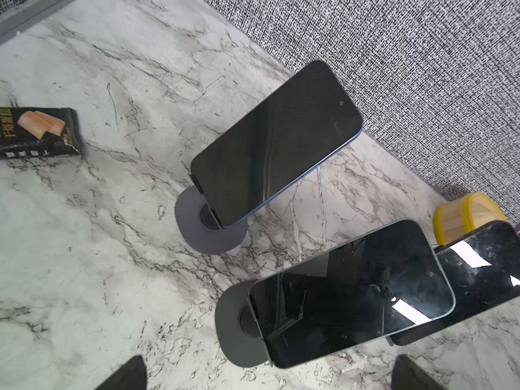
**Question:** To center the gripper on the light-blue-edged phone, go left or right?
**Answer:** right

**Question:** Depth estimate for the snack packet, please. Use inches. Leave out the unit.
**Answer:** 8.3

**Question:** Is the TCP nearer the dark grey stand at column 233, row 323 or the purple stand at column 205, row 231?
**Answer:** dark grey stand

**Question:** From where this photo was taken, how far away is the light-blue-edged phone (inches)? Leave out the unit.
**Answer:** 7.4

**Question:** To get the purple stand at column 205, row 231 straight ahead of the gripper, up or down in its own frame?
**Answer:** down

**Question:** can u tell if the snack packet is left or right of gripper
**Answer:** left

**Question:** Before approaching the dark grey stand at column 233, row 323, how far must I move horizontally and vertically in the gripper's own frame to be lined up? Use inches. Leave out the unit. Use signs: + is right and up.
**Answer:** (-1.3, -4.4)

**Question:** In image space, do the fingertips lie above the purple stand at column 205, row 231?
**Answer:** no

